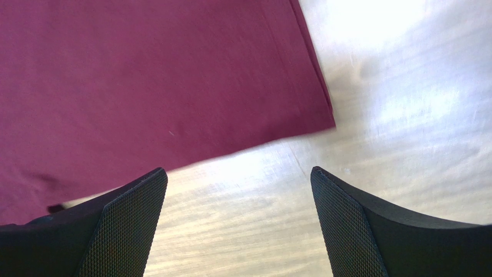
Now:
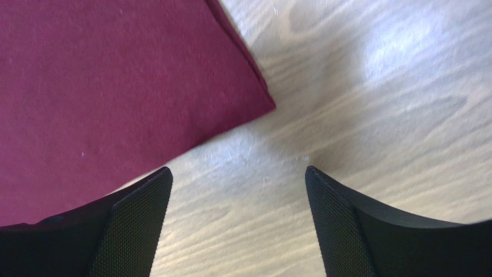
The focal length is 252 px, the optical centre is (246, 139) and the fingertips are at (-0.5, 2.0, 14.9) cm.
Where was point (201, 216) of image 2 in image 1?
[247, 203]
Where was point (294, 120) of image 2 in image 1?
[345, 139]
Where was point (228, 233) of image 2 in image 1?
[265, 222]
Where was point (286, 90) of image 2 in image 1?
[345, 116]
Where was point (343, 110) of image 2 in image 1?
[383, 139]
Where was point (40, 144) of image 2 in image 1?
[140, 119]
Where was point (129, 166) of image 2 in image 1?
[205, 149]
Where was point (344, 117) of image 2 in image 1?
[383, 144]
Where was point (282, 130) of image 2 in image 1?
[333, 145]
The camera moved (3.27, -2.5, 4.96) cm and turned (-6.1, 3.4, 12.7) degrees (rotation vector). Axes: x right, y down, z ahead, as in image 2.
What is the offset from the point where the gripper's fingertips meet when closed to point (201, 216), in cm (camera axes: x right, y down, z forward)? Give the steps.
Match in image 1: (247, 203)
Lens distortion: small
Corrected for the turn = (247, 203) rotated by (6.1, -3.4, -12.7) degrees = (243, 175)
Disparity in x = 243 − 201 = 42 px
Pixels from centre = 243 − 246 = -3 px
Depth = (focal length × move right − pixels from centre × move ahead) / disparity = (252 × 3.27 − (-3) × 4.96) / 42 = (824.04 − (-14.88)) / 42 = 838.92 / 42 = 20.0 cm
Right of the camera = (x − centre x) × depth / focal length = (201 − 246) × 20.0 / 252 = -3.6 cm
Down from the camera = (y − centre y) × depth / focal length = (216 − 139) × 20.0 / 252 = 6.1 cm
From the fingertips = (right, down, depth) − fingertips = (-3.6, 6.1, 20.0) − (-0.5, 2.0, 14.9) = (-3.1, 4.1, 5.1) cm
Would the fingertips close on that exact spot? no
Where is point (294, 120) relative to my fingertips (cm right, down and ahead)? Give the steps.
Match in image 1: (345, 139)
Lens distortion: small
Corrected for the turn = (345, 139) rotated by (6.1, -3.4, -12.7) degrees = (324, 93)
Disparity in x = 324 − 294 = 30 px
Pixels from centre = 324 − 246 = 78 px
Depth = (focal length × move right − pixels from centre × move ahead) / disparity = (252 × 3.27 − 78 × 4.96) / 30 = (824.04 − 386.88) / 30 = 437.16 / 30 = 14.6 cm
Right of the camera = (x − centre x) × depth / focal length = (294 − 246) × 14.6 / 252 = 2.8 cm
Down from the camera = (y − centre y) × depth / focal length = (120 − 139) × 14.6 / 252 = -1.1 cm
From the fingertips = (right, down, depth) − fingertips = (2.8, -1.1, 14.6) − (-0.5, 2.0, 14.9) = (3.3, -3.1, -0.3) cm
Would the fingertips close on that exact spot? no
